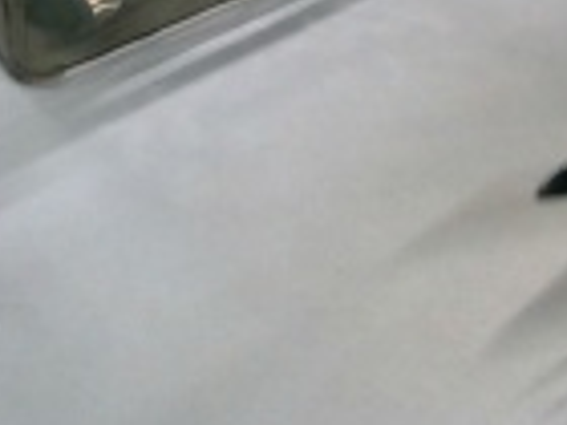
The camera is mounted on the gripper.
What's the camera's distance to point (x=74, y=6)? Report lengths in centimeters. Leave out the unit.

25.6

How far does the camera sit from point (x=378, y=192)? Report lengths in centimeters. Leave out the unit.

26.5

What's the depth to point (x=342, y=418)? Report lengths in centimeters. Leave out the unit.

21.8

